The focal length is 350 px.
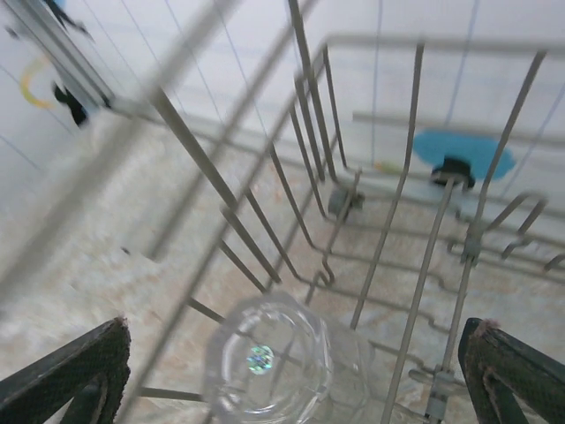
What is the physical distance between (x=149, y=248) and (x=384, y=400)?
0.27 metres

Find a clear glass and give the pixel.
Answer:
(269, 367)

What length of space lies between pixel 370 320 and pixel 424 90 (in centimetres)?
19.3

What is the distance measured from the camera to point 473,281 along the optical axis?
281 mm

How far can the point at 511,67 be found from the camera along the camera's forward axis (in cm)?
23.0

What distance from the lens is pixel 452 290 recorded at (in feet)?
0.92

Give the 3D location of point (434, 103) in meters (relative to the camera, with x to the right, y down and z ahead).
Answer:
(0.123, -0.090, 0.284)

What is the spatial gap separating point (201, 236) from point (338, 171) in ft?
0.54

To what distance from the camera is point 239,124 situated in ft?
1.51

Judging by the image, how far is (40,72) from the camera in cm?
51.7

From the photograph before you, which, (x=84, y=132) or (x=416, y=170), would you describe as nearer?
(x=416, y=170)

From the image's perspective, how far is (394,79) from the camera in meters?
0.28

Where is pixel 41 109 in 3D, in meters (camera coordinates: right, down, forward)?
(-0.383, -0.162, 0.534)

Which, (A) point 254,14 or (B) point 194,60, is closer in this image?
(A) point 254,14

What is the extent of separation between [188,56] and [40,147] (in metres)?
0.34

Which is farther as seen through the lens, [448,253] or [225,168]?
[225,168]

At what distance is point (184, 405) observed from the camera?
0.28m

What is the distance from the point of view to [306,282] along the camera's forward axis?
0.31 meters
